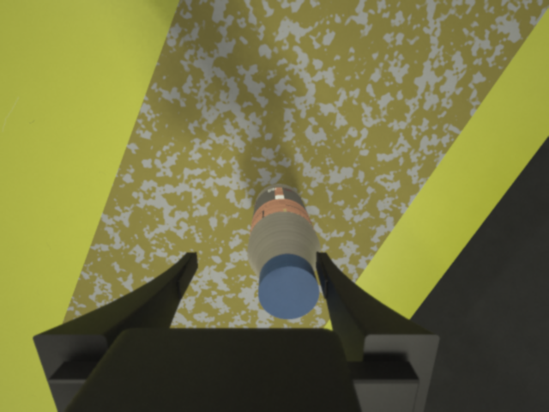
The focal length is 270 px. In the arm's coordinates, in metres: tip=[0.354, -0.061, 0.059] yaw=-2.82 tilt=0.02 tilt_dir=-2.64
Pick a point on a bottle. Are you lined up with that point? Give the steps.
Bottle: pixel (284, 253)
Spot straight below the gripper: (258, 239)
Error right in the picture ≈ 0.015 m
Error up in the picture ≈ 0.000 m
Picture right, in the arm's axes = (cos(yaw), sin(yaw)) = (cos(-2.82), sin(-2.82)) = (-0.949, -0.316)
Picture up, in the arm's axes = (-sin(yaw), cos(yaw)) = (0.316, -0.949)
Move = error right × picture right + error up × picture up = 0.015 × (-0.949, -0.316) + 0.000 × (0.316, -0.949) = (-0.014, -0.005) m
New position = tip + move = (0.354, -0.061) + (-0.014, -0.005) = (0.340, -0.066) m
Length of the move = √((-0.014)² + (-0.005)²) = 0.015 m
Lined up (within 0.02 m)? 0.015 < 0.02, so yes
